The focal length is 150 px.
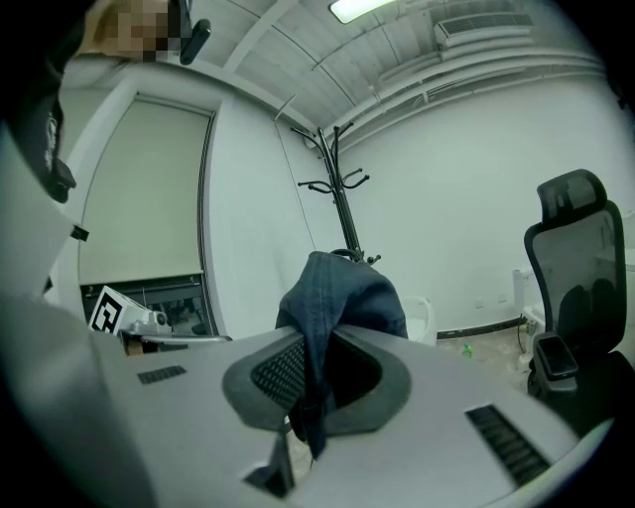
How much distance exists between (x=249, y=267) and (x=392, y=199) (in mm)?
1566

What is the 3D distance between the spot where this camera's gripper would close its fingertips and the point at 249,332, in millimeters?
819

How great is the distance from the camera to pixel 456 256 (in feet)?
3.774

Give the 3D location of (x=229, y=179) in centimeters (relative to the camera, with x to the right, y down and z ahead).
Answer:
(-57.9, -47.4, 83.6)

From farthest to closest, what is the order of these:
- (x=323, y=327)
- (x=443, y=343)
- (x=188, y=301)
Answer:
(x=443, y=343)
(x=188, y=301)
(x=323, y=327)

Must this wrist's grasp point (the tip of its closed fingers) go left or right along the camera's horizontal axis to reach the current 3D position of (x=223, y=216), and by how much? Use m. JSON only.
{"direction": "left", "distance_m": 0.540}

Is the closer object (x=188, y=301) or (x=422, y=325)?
(x=188, y=301)

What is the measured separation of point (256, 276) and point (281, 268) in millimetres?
191

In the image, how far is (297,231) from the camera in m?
1.186

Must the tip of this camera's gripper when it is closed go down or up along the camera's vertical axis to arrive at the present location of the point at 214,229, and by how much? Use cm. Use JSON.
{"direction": "up", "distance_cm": 17.4}

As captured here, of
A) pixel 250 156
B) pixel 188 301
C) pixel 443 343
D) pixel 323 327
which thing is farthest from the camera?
pixel 443 343

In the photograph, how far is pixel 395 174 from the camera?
4.839ft

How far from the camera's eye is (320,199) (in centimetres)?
156.1

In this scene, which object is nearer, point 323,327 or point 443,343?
point 323,327

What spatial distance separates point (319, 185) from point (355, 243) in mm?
1294

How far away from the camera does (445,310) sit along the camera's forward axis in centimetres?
122.1

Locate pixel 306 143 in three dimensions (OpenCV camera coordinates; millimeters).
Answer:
(-158, -1363, 1639)

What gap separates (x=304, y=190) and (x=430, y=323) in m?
1.606

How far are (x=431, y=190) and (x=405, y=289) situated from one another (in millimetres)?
1078

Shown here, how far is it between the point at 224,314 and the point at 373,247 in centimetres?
158.0

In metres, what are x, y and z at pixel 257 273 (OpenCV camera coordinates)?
(-0.368, 0.130, 0.858)

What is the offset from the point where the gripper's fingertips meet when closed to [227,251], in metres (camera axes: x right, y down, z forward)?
(-0.494, -0.055, 0.644)

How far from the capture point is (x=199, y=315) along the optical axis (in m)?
0.782

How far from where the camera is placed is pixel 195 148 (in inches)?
32.94

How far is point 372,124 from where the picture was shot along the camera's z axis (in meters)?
1.502

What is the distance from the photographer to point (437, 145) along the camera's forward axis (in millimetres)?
1135

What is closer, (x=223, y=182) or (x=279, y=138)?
(x=223, y=182)
